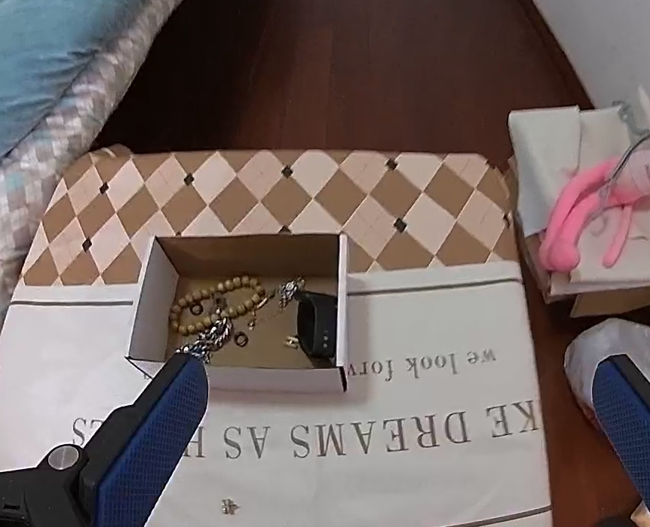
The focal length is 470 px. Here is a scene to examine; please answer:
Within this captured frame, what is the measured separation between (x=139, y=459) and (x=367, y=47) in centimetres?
152.6

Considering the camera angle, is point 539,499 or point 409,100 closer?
point 539,499

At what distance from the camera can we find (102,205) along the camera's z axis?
0.532 meters

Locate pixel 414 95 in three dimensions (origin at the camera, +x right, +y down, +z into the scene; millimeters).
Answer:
(251, -488, 1270)

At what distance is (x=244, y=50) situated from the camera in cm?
144.2

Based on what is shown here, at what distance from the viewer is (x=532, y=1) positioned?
1416mm

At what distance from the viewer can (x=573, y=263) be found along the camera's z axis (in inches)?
25.26

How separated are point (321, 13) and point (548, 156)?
110.6 cm

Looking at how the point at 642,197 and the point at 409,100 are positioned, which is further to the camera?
the point at 409,100

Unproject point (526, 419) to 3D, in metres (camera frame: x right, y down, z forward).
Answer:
(0.173, 0.142, 0.368)

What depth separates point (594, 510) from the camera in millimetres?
671

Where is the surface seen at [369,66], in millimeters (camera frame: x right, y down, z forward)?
(127, -610, 1349)

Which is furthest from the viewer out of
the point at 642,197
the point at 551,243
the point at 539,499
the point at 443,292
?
the point at 642,197

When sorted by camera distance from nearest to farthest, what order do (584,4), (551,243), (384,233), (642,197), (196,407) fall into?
(196,407)
(384,233)
(551,243)
(642,197)
(584,4)

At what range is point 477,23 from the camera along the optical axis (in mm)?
1469

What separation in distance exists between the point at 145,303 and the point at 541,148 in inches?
31.16

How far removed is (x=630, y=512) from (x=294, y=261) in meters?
0.793

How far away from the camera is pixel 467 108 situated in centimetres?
123.4

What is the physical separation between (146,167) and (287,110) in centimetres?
78.5

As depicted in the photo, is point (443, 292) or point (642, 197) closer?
point (443, 292)

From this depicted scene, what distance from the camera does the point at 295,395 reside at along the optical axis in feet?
1.317

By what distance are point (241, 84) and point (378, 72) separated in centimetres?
42.5

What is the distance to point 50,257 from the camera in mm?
497
